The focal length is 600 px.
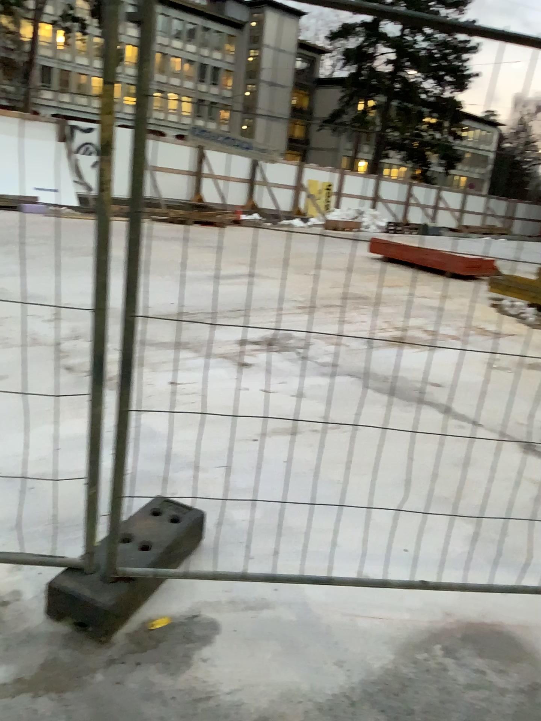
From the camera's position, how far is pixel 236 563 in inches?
96.2

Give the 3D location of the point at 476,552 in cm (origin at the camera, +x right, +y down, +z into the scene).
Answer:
(89, 86, 259)

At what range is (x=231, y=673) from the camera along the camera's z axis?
73.7 inches

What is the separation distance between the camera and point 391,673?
6.43ft

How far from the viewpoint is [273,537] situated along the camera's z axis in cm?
259

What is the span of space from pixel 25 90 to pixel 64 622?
1619mm

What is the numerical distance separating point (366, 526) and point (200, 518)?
2.41ft

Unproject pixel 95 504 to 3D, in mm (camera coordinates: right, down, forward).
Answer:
(-629, 550, 2168)

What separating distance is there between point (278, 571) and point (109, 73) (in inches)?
74.1

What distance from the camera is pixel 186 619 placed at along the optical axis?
81.5 inches

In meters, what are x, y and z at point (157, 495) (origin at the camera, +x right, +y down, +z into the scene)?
(-0.48, 0.61, 2.55)

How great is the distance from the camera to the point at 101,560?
6.72 feet

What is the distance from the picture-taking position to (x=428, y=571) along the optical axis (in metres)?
2.49

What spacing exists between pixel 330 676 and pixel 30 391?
250 cm

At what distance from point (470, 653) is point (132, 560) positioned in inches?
48.8

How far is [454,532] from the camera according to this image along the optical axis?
2666mm

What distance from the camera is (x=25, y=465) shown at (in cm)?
286
